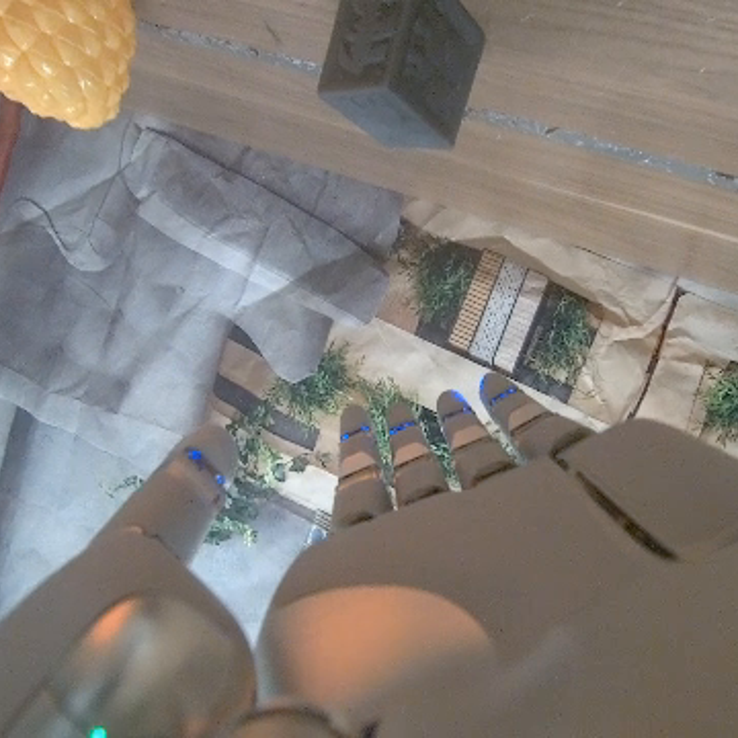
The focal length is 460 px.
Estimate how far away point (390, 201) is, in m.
0.587
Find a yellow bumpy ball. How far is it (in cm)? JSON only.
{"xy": [50, 48], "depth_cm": 26.5}
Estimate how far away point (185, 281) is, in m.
0.641
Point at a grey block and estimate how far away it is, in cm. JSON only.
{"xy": [406, 42], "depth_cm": 20.2}
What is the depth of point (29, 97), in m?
0.279
